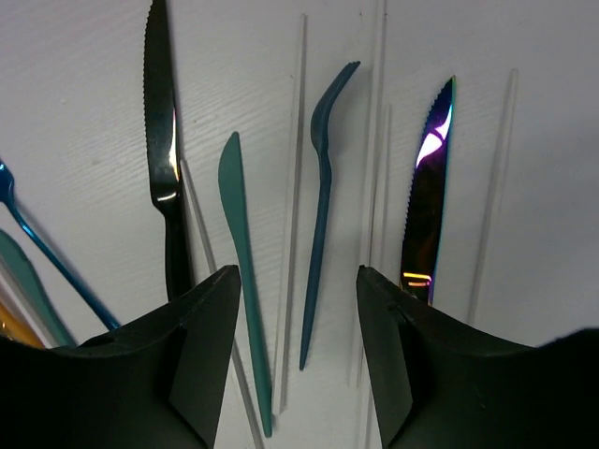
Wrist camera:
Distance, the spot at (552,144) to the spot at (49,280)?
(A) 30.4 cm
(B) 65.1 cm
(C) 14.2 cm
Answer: (A) 30.4 cm
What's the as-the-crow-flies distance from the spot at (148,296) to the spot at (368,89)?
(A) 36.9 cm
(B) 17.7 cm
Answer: (B) 17.7 cm
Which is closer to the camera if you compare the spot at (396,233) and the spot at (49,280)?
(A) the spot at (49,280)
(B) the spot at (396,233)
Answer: (B) the spot at (396,233)
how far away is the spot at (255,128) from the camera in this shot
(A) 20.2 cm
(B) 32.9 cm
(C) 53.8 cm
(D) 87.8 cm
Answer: (A) 20.2 cm
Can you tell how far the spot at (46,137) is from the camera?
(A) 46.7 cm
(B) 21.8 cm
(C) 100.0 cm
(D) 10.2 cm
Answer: (B) 21.8 cm
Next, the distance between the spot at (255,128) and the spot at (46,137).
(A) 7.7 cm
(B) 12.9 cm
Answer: (B) 12.9 cm
